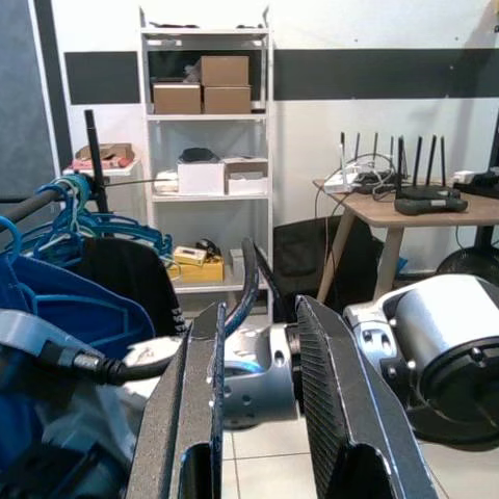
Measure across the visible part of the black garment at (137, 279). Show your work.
Physical size ≈ 22.4 cm
Edge pixels: (86, 240), (182, 314)
Size in pixels = sqrt((182 - 86)^2 + (314 - 240)^2) = 121 px
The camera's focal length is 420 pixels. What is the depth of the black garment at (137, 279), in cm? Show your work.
Depth = focal length * physical size / size in pixels = 420 * 22.4 / 121 = 77.8 cm
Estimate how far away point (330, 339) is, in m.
0.087
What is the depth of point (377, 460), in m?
0.064
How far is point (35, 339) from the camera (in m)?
0.198
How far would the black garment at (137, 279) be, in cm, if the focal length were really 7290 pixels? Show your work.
Depth = focal length * physical size / size in pixels = 7290 * 22.4 / 121 = 1349.6 cm
